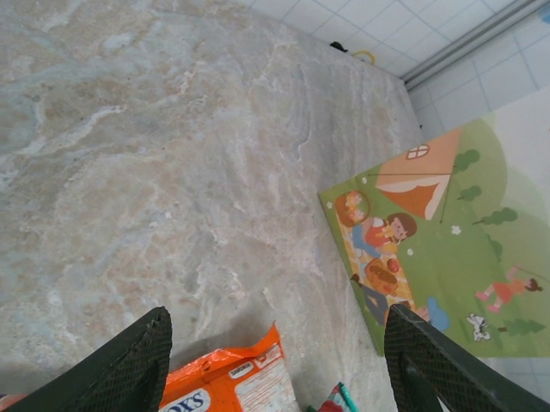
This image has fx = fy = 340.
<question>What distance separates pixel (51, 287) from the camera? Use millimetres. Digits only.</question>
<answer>218</answer>
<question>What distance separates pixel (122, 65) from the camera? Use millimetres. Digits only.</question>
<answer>305</answer>
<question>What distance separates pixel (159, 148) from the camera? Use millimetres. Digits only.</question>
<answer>301</answer>
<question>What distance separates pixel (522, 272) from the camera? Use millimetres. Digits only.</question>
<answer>273</answer>
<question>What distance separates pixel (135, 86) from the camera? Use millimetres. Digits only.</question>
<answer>306</answer>
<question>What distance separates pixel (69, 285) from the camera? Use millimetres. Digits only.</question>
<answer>225</answer>
